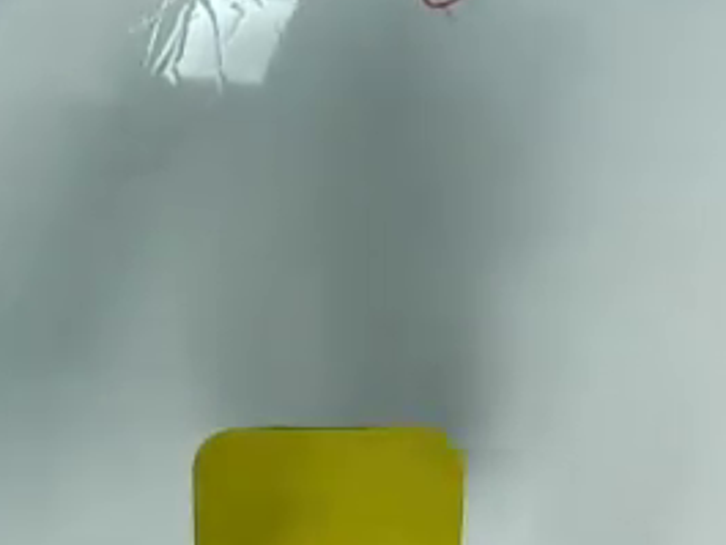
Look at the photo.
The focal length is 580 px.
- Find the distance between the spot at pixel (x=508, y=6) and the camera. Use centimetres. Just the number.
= 24.0
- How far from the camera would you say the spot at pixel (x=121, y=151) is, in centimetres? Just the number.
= 24.2
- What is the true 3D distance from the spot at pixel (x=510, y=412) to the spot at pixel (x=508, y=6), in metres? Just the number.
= 0.179
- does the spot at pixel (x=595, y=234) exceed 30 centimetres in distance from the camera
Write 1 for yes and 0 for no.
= 0
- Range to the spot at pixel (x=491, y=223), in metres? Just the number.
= 0.208
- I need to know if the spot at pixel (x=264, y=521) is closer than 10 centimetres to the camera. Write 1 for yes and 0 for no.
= 1
